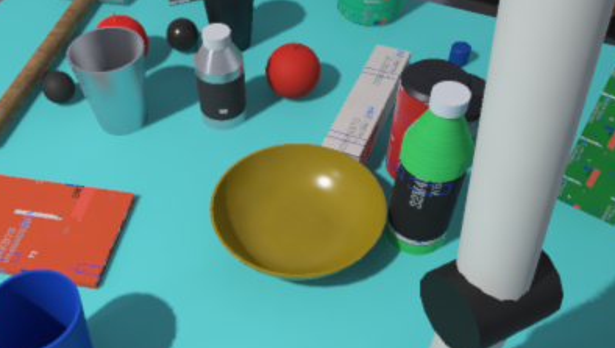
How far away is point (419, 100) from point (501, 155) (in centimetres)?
31.8

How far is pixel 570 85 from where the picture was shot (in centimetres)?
27.1

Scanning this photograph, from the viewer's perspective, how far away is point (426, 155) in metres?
0.54

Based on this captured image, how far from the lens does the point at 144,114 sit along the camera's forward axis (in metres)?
0.74

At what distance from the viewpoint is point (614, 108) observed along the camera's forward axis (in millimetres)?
594

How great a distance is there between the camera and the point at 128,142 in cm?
73.3

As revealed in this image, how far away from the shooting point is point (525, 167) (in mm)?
297

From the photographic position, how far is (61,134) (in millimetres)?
740

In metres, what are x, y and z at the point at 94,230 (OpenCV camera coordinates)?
(-0.220, 0.058, 0.631)

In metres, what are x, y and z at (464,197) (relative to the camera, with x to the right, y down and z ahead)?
(0.162, 0.027, 0.687)

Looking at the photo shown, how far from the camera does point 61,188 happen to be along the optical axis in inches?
26.36

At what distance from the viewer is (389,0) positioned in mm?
869

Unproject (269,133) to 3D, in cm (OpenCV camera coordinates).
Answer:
(-4.7, -4.5, 74.9)
